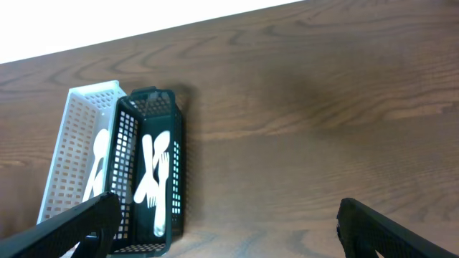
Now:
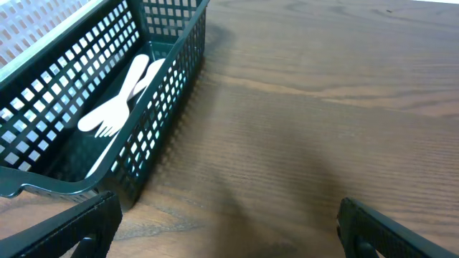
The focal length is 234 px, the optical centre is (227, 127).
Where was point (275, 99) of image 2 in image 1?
[237, 144]
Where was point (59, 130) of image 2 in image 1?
[128, 209]
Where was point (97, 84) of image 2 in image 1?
[131, 171]
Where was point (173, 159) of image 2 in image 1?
[191, 204]
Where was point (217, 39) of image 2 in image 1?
[188, 99]
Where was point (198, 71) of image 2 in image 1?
[184, 135]
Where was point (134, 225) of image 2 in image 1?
[186, 244]
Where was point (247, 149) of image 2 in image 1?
[228, 185]
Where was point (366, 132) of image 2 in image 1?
[293, 153]
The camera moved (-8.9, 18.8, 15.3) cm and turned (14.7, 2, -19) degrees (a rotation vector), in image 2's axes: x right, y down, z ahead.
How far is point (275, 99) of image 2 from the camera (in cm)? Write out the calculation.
In image 1: (237, 144)
Lens distortion: small
With the camera's turn undone = (237, 144) rotated by (-14.7, -2, 19) degrees = (213, 207)
Shift in y = 207 - 99 = 108 px
Pixels from centre = 207 - 127 = 80 px
Depth = (focal length * move down - pixels from centre * move ahead) / shift = (234 * 18.8 - 80 * 15.3) / 108 = (4399.2 - 1224) / 108 = 3175.2 / 108 = 29.4 cm
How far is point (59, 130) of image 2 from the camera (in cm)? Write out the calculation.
In image 1: (128, 209)
Lens distortion: small
With the camera's turn undone = (128, 209) rotated by (-14.7, -2, 19) degrees = (71, 240)
Shift in y = 240 - 130 = 110 px
Pixels from centre = 240 - 127 = 113 px
Depth = (focal length * move down - pixels from centre * move ahead) / shift = (234 * 18.8 - 113 * 15.3) / 110 = (4399.2 - 1728.9) / 110 = 2670.3 / 110 = 24.3 cm
